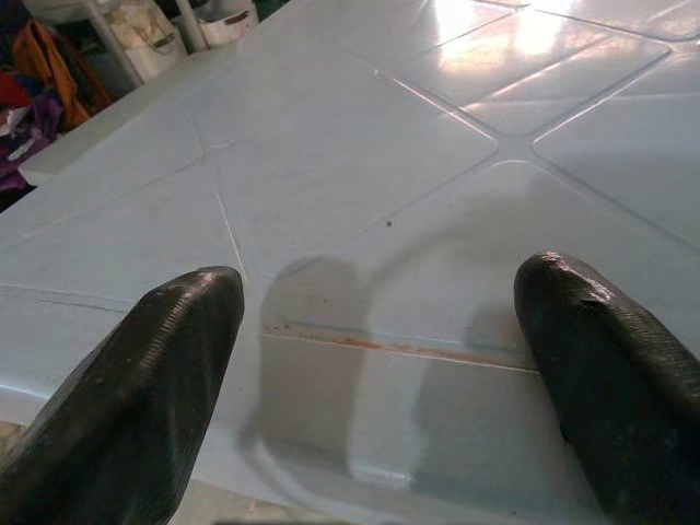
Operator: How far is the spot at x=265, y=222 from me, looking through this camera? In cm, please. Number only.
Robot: 17.0
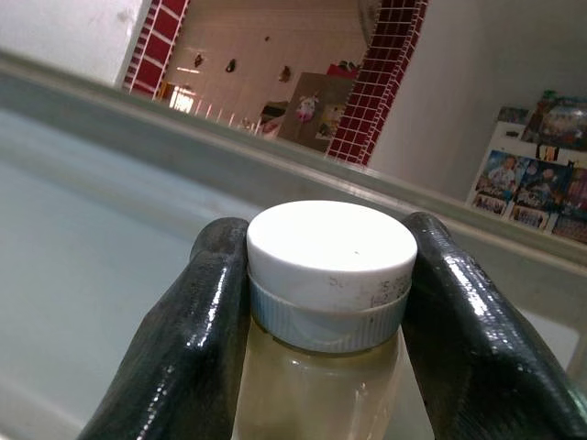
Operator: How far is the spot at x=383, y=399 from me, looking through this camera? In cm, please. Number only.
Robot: 8.4
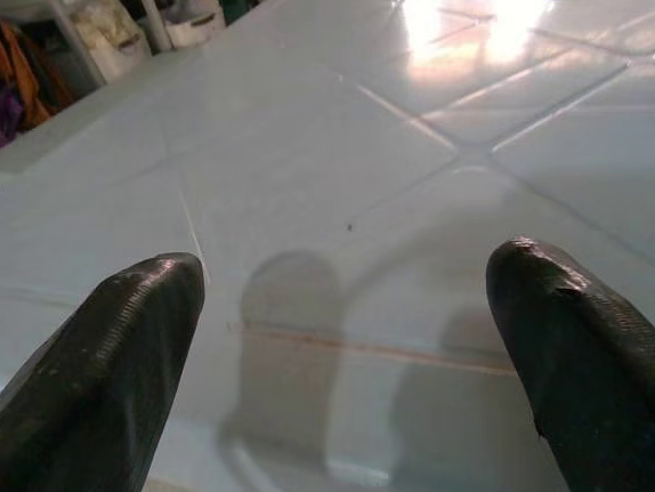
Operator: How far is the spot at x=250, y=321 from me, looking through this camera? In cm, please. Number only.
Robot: 13.1
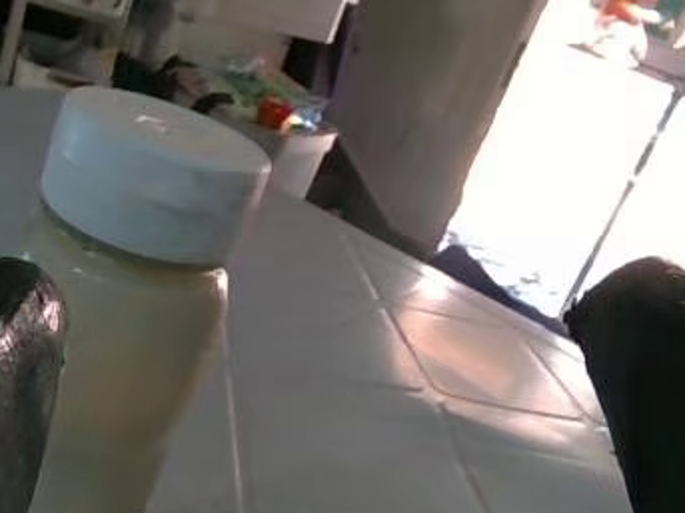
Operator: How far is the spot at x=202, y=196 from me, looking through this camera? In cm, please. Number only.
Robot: 13.8
